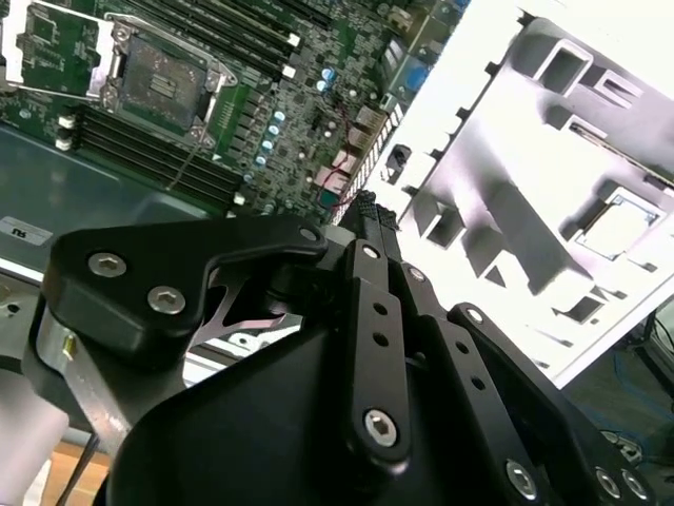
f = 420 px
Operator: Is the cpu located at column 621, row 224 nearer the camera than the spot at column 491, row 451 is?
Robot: No.
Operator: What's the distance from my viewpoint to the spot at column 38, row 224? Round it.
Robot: 11 inches.
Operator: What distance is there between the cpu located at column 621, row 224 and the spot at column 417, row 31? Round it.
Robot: 11 inches.
